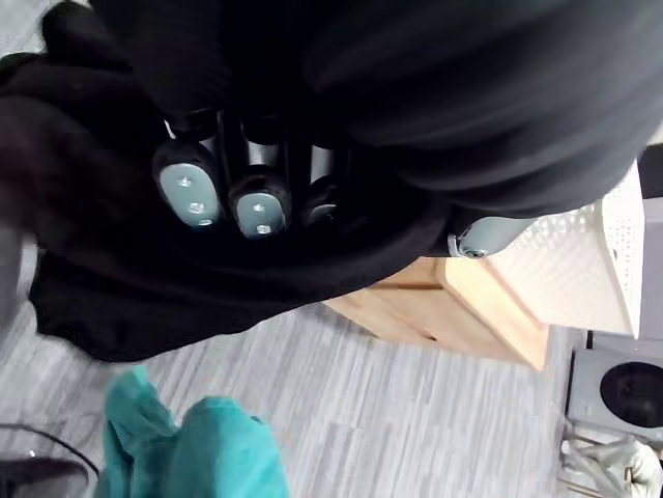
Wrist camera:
What's the distance to the spot at 308,419 from the camera position? ~79.7 cm.
Distance between the spot at 422,252 and the spot at 274,359 please ~70.6 cm.
closest to cam between the spot at 422,252 and the spot at 274,359? The spot at 422,252.
What's the as-the-crow-flies distance from the spot at 308,419 to the spot at 378,135? ~85.7 cm.
the depth at the spot at 378,135? ~6.3 cm.
